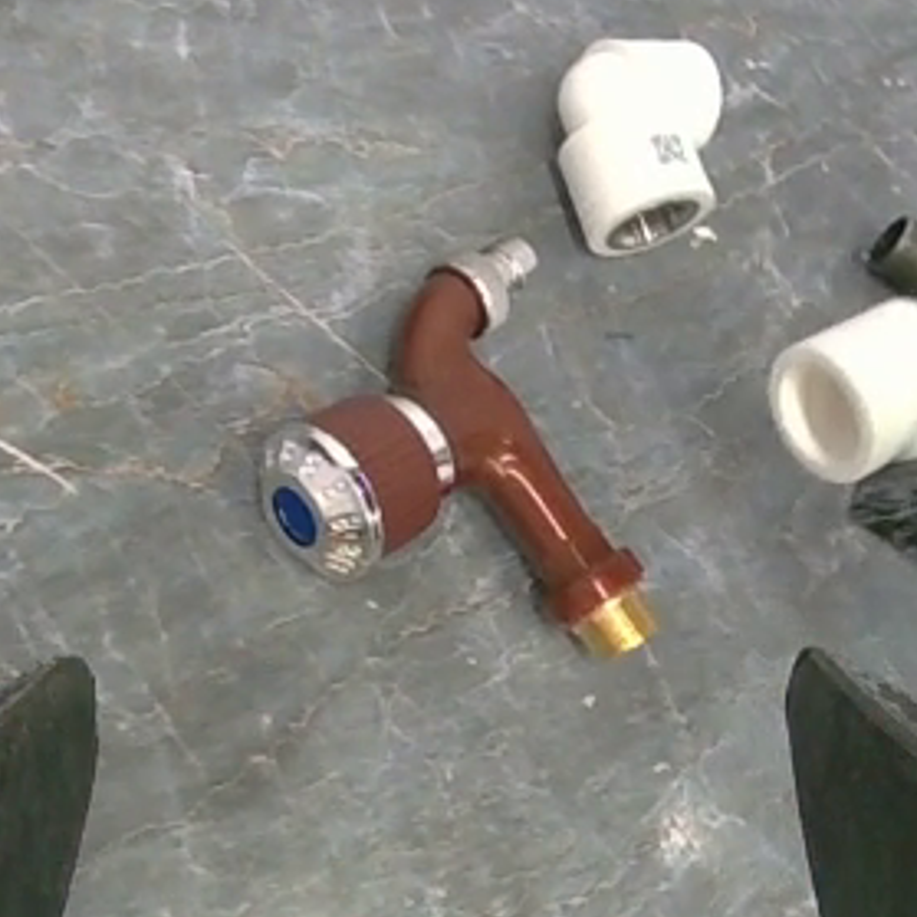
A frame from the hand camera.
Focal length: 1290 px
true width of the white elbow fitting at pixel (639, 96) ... 4 centimetres
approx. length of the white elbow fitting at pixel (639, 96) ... 6 centimetres
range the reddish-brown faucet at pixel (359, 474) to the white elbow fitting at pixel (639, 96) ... 15 centimetres
